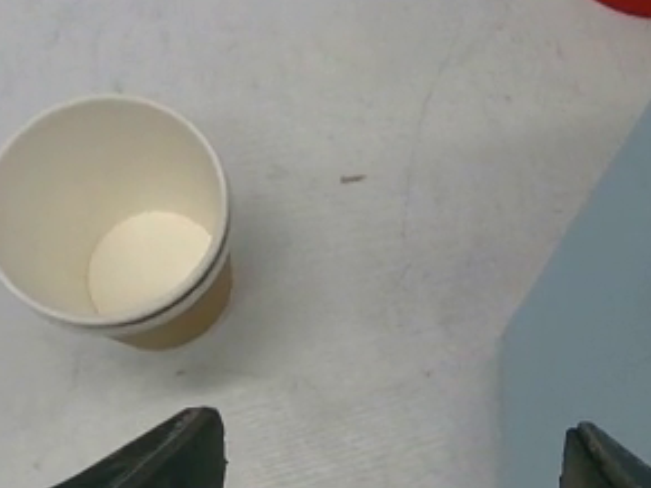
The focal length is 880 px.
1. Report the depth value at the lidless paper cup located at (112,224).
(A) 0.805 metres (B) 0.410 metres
(B) 0.410 metres
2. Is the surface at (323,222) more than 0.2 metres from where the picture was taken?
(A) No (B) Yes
(B) Yes
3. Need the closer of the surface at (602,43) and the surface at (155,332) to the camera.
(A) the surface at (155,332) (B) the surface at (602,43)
(A) the surface at (155,332)
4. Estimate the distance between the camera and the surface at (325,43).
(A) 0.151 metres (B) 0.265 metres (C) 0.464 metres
(C) 0.464 metres
